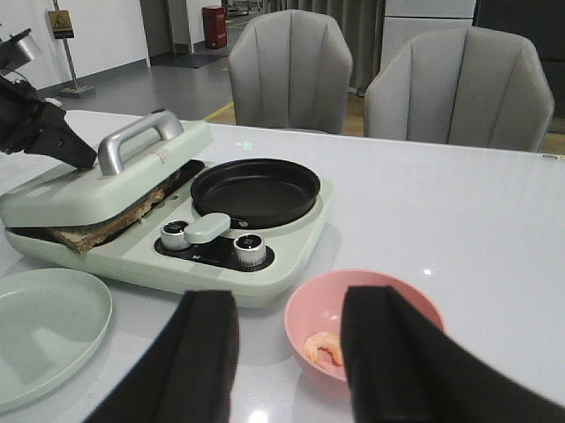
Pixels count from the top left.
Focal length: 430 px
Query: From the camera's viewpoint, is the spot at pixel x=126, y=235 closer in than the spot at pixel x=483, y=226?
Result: yes
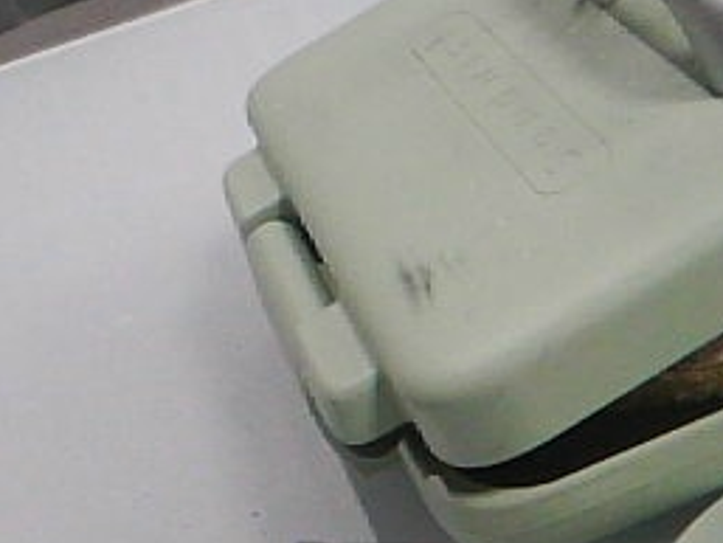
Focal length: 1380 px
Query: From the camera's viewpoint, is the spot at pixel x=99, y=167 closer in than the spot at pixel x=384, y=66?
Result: no
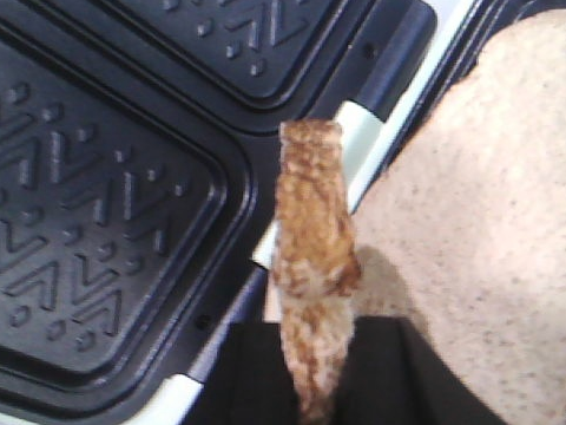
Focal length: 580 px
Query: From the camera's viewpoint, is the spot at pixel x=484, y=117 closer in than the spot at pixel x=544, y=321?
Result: no
